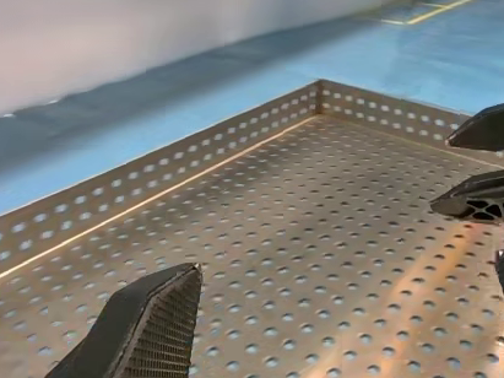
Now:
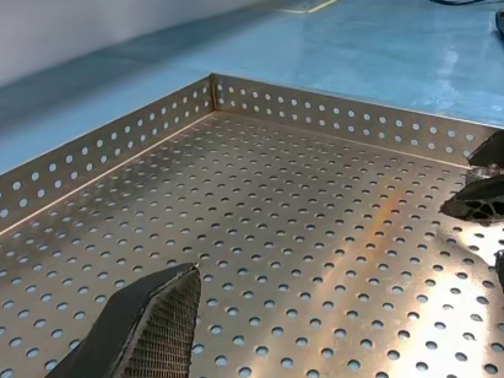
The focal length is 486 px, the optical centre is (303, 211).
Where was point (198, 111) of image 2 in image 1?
[304, 113]
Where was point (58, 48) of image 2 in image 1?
[174, 46]
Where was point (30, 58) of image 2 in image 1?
[150, 54]
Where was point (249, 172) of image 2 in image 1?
[351, 174]
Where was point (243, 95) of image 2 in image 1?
[348, 101]
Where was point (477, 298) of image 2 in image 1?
out of view
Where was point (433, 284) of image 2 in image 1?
out of view
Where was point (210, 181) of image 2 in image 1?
[315, 179]
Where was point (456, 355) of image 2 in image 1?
out of view
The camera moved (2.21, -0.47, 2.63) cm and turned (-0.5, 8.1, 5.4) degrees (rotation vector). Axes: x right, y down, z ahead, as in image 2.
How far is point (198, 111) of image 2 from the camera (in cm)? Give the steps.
Match in image 1: (304, 113)
Lens distortion: small
With the camera's turn undone = (304, 113) rotated by (0.5, -8.1, -5.4) degrees = (225, 111)
Disparity in x = 225 - 198 = 27 px
Pixels from centre = 225 - 303 = -78 px
Depth = (focal length · move right - pixels from centre · move ahead) / disparity = (486 · 2.21 - (-78) · 2.63) / 27 = (1074.06 - (-205.14)) / 27 = 1279.2 / 27 = 47.4 cm
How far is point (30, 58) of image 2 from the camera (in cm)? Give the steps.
Match in image 1: (150, 54)
Lens distortion: too large to triangulate
Depth by eye ≈ 63.3 cm
